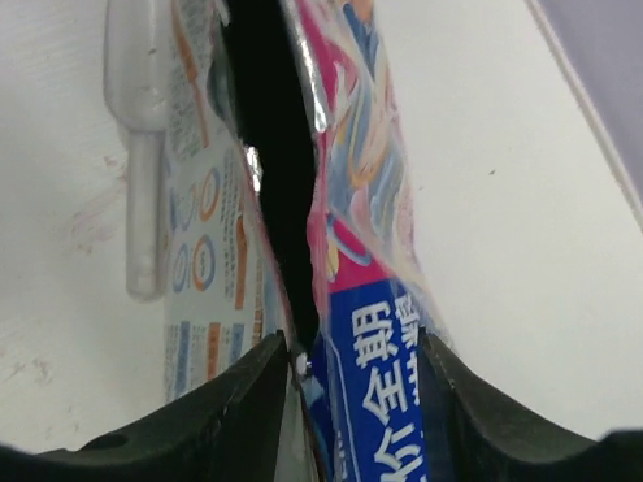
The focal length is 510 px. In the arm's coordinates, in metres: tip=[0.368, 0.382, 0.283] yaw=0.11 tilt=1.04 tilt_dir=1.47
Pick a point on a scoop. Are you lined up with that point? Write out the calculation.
Scoop: pixel (137, 46)
Going straight down, the gripper lands at: (252, 346)
Gap right in the picture ≈ -0.092 m
Gap up in the picture ≈ 0.230 m
Picture right, in the arm's axes = (cos(yaw), sin(yaw)) = (cos(0.11), sin(0.11)) = (0.994, 0.110)
Picture up, in the arm's axes = (-sin(yaw), cos(yaw)) = (-0.110, 0.994)
Move = gap right × picture right + gap up × picture up = -0.092 × (0.994, 0.110) + 0.230 × (-0.110, 0.994) = (-0.117, 0.219) m
Target = tip + move = (0.368, 0.382) + (-0.117, 0.219) = (0.251, 0.601) m
Length of the move = √((-0.117)² + 0.219²) = 0.248 m
Lined up (within 0.02 m)? 0.248 ≥ 0.02, so no
